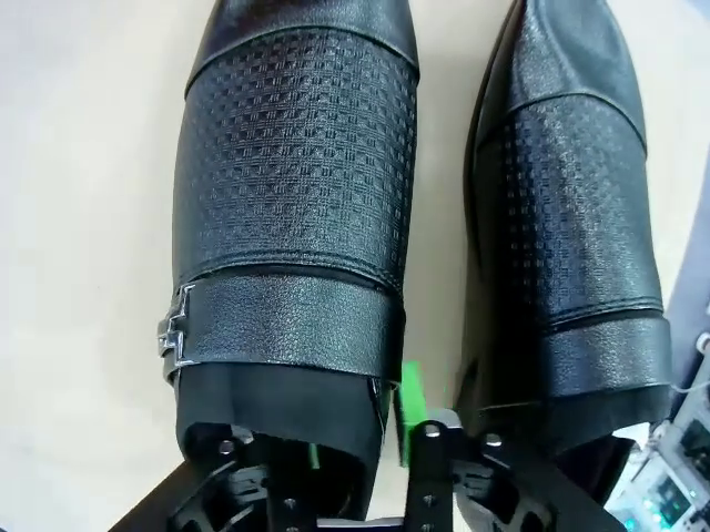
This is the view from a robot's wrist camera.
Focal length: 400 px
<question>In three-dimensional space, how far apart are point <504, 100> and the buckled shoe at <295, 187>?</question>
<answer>~8.8 cm</answer>
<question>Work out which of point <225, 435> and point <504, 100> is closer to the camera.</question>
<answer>Should be point <225, 435>.</answer>
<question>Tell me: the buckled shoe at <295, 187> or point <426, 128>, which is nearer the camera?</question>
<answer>Closer: the buckled shoe at <295, 187></answer>
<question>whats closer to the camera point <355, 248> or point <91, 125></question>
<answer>It looks like point <355, 248> is nearer.</answer>
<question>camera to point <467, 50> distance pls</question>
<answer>Around 14.8 cm.</answer>
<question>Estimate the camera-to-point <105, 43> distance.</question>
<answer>Roughly 13.5 cm from the viewpoint.</answer>
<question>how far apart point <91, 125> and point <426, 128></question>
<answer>roughly 15.2 cm</answer>
